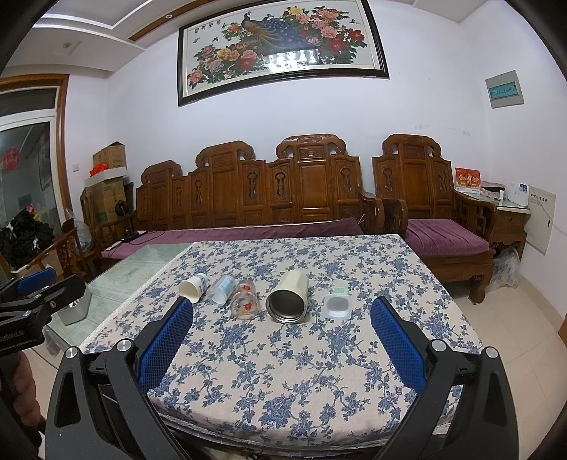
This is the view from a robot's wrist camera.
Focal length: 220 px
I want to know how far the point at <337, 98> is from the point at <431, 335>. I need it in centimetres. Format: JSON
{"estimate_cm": 163.9}
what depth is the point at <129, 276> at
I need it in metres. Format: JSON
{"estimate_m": 0.759}
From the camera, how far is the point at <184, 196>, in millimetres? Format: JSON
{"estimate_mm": 1773}
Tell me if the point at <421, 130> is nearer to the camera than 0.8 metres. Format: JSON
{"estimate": false}
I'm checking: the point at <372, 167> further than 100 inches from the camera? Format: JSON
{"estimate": false}
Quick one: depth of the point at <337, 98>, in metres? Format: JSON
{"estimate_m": 1.375}
